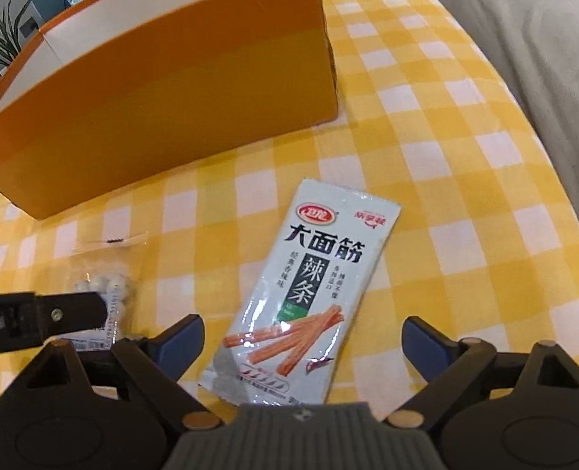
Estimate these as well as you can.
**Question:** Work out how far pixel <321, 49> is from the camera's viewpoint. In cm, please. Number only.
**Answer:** 18.9

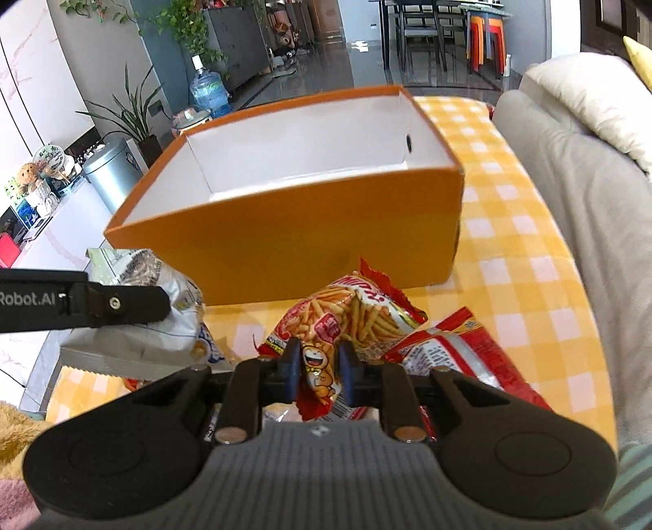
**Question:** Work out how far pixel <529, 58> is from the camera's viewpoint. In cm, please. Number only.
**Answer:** 151.4

